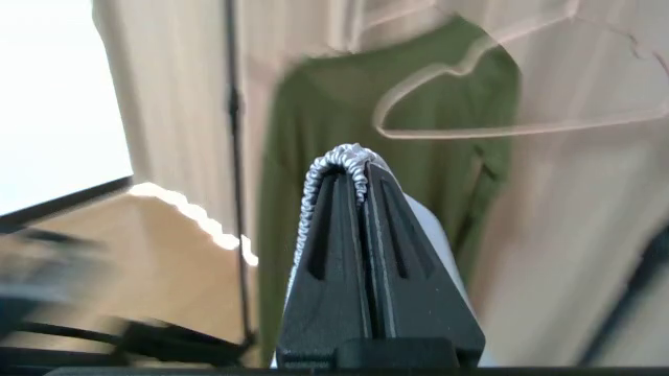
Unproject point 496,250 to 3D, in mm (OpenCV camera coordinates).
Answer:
(359, 134, 742)

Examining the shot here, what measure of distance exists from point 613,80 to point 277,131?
0.526m

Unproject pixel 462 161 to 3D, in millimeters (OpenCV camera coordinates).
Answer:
(216, -46, 563)

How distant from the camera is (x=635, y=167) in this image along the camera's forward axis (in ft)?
1.823

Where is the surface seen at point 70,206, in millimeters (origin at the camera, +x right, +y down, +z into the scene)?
(-1207, 79, 1541)

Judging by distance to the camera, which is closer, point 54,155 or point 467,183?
point 467,183

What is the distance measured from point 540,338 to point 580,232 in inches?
11.90

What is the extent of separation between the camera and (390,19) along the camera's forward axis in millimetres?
627

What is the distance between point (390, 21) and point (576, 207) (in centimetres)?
49.1

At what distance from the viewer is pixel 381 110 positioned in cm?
52.9

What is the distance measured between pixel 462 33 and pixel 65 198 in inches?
70.07

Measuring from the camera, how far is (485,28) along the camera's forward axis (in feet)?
1.873

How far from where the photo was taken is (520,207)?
0.676 metres

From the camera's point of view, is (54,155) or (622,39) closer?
(622,39)

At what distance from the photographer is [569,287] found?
0.694 metres

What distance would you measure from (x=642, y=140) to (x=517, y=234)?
0.869 feet

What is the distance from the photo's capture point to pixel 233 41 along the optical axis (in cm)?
79.6

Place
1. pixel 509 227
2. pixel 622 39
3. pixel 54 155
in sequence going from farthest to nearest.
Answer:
pixel 54 155, pixel 509 227, pixel 622 39

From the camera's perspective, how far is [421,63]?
0.507 m

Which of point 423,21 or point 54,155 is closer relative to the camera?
point 423,21

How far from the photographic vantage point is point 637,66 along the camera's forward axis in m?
0.501

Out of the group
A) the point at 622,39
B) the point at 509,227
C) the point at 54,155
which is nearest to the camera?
the point at 622,39

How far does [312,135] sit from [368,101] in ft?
0.332
